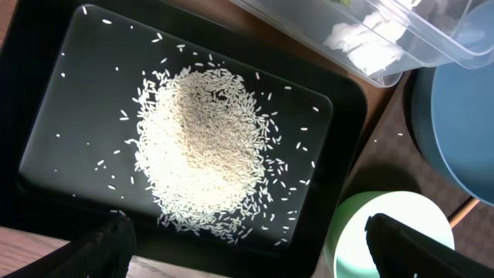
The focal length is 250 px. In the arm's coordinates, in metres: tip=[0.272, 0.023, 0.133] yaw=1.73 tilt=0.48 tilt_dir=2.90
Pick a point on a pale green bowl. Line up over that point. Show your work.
Pale green bowl: pixel (405, 205)
Going straight down, the gripper lands at: (217, 173)
Offset right in the picture ≈ 0.176 m
Offset up in the picture ≈ -0.030 m
Picture right, in the arm's axes = (cos(yaw), sin(yaw)) = (cos(1.73), sin(1.73)) = (-0.159, 0.987)
Picture up, in the arm's axes = (-sin(yaw), cos(yaw)) = (-0.987, -0.159)
Move = offset right * picture right + offset up * picture up = 0.176 * (-0.159, 0.987) + (-0.030) * (-0.987, -0.159) = (0.002, 0.178) m
New position = tip + move = (0.272, 0.023) + (0.002, 0.178) = (0.274, 0.201) m
Distance to move = sqrt(0.002^2 + 0.178^2) = 0.178 m
Lined up to begin with (within 0.02 m)? 0.178 >= 0.02, so no
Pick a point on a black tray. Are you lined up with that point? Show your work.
Black tray: pixel (49, 213)
Going straight down, the gripper lands at: (217, 173)
Offset right in the picture ≈ -0.136 m
Offset up in the picture ≈ -0.030 m
Picture right, in the arm's axes = (cos(yaw), sin(yaw)) = (cos(1.73), sin(1.73)) = (-0.159, 0.987)
Picture up, in the arm's axes = (-sin(yaw), cos(yaw)) = (-0.987, -0.159)
Move = offset right * picture right + offset up * picture up = -0.136 * (-0.159, 0.987) + (-0.030) * (-0.987, -0.159) = (0.051, -0.129) m
New position = tip + move = (0.272, 0.023) + (0.051, -0.129) = (0.323, -0.106) m
Distance to move = sqrt(0.051^2 + (-0.129)^2) = 0.139 m
Lined up (within 0.02 m)? 0.139 >= 0.02, so no
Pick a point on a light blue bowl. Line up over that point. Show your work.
Light blue bowl: pixel (453, 89)
Going straight down, the gripper lands at: (217, 173)
Offset right in the picture ≈ 0.257 m
Offset up in the picture ≈ 0.088 m
Picture right, in the arm's axes = (cos(yaw), sin(yaw)) = (cos(1.73), sin(1.73)) = (-0.159, 0.987)
Picture up, in the arm's axes = (-sin(yaw), cos(yaw)) = (-0.987, -0.159)
Move = offset right * picture right + offset up * picture up = 0.257 * (-0.159, 0.987) + 0.088 * (-0.987, -0.159) = (-0.128, 0.240) m
New position = tip + move = (0.272, 0.023) + (-0.128, 0.240) = (0.144, 0.263) m
Distance to move = sqrt((-0.128)^2 + 0.240^2) = 0.272 m
Lined up to begin with (within 0.02 m)? 0.272 >= 0.02, so no
